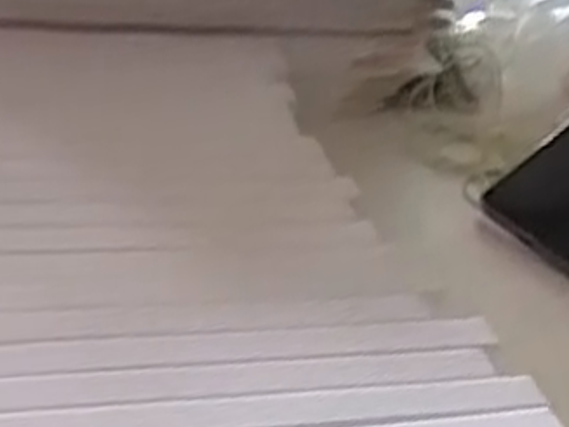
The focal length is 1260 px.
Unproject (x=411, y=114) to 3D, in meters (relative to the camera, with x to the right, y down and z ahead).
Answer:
(0.074, -0.058, 0.744)

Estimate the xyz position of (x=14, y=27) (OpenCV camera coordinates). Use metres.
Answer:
(-0.138, -0.095, 0.659)

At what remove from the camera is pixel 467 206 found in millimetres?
664

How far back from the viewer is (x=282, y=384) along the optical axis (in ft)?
1.468

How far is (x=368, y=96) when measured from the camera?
72.1 cm

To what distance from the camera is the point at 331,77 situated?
27.67 inches

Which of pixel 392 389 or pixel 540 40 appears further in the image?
pixel 540 40

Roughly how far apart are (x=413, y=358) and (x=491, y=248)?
196 millimetres

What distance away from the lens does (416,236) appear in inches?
25.08

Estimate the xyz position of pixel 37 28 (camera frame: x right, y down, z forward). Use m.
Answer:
(-0.127, -0.094, 0.659)

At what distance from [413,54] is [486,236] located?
0.121 meters

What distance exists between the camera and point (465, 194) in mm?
668

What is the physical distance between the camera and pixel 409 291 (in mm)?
505

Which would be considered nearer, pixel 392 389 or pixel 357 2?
pixel 392 389

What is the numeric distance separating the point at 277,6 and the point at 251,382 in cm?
29.2

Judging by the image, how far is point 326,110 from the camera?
0.703 metres

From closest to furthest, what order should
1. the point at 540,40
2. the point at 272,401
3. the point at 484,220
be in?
the point at 272,401 → the point at 484,220 → the point at 540,40

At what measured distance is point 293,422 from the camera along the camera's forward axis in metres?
0.431

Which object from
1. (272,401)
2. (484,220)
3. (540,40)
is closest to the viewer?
(272,401)

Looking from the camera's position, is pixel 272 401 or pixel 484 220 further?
pixel 484 220

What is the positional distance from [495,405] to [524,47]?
33.1cm

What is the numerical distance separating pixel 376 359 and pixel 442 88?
318mm

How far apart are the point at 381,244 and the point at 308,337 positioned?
81mm
